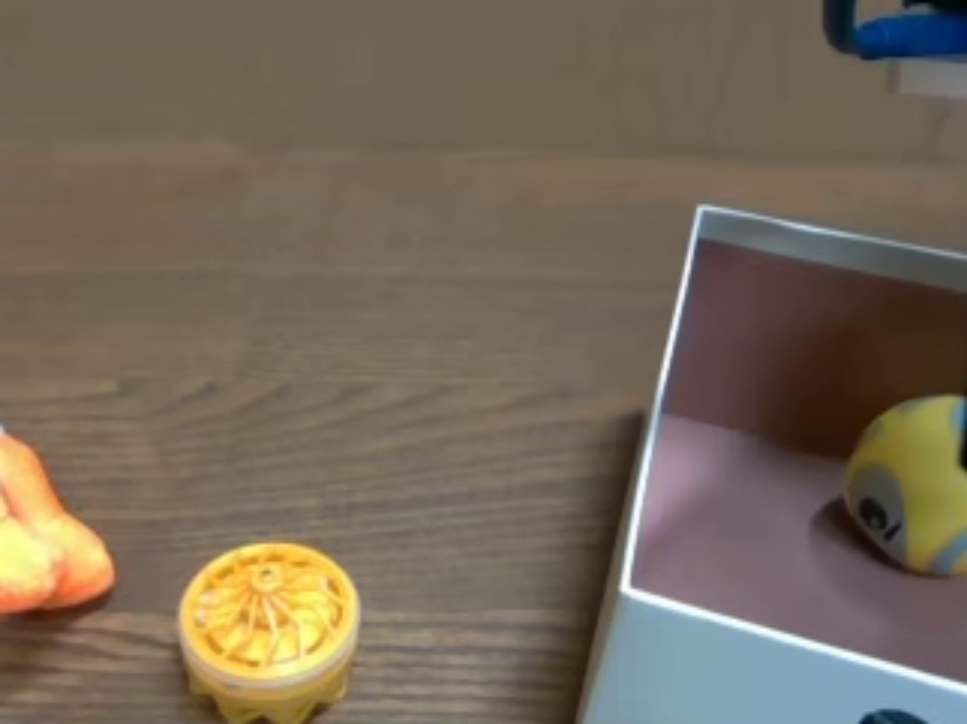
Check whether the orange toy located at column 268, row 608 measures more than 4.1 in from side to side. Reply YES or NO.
NO
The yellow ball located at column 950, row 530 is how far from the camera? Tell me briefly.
Estimated at 11.9 in.
